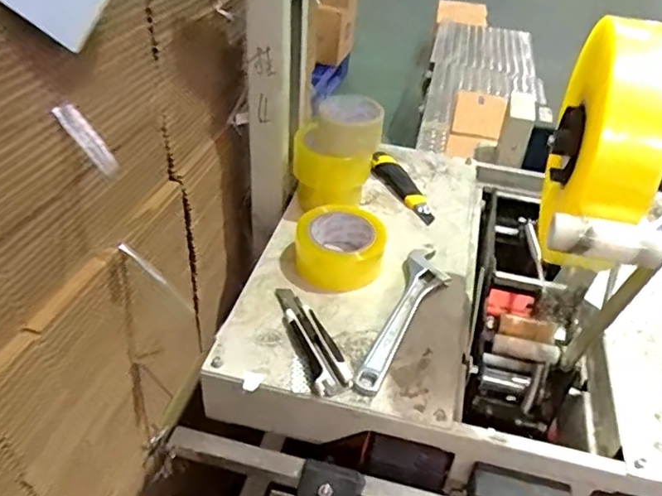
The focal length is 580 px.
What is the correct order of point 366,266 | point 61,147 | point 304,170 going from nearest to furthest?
1. point 61,147
2. point 366,266
3. point 304,170

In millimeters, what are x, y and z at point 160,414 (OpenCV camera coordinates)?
(-237, 231, 803)

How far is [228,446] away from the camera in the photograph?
0.605 meters

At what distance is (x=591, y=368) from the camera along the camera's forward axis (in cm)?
69.1

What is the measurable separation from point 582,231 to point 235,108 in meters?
0.551

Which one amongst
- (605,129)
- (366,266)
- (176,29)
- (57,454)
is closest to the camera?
(605,129)

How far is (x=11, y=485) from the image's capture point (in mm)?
511

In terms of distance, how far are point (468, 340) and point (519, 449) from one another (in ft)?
0.580

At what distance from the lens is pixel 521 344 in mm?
658

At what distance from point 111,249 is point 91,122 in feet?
0.431

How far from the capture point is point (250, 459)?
1.950 feet

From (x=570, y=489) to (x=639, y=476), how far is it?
6.6cm

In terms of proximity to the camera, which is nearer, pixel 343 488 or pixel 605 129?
pixel 605 129

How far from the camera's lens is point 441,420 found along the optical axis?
57.7 centimetres

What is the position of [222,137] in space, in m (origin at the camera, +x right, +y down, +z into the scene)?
(-0.155, -0.159, 0.827)

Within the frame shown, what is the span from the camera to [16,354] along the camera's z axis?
1.632ft

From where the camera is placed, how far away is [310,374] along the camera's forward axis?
1.984ft

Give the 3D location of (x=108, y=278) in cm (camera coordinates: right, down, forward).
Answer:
(-23.1, 3.2, 60.1)

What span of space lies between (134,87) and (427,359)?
17.05 inches

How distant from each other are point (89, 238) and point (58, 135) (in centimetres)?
11.0

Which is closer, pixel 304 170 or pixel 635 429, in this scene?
pixel 635 429

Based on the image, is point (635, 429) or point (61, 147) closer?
point (61, 147)

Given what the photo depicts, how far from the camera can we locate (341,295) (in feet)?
2.312
